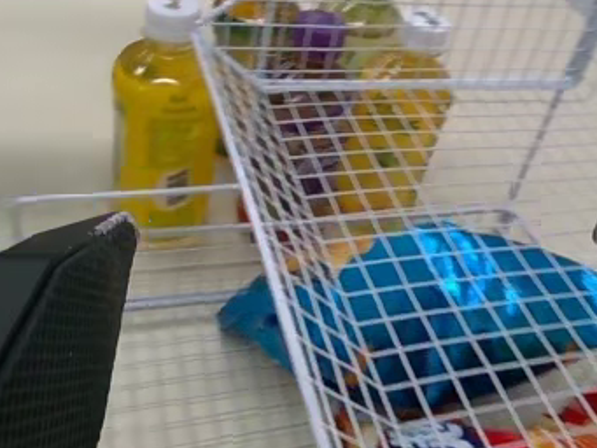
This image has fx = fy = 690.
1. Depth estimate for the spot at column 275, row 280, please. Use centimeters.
18.3 centimeters
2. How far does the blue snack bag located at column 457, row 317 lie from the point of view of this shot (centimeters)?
28.2 centimeters
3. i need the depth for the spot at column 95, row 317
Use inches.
3.3 inches
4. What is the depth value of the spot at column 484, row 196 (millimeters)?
487 millimeters
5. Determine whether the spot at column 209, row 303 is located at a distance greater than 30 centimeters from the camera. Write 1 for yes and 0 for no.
1
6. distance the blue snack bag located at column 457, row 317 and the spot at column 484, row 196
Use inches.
8.8 inches
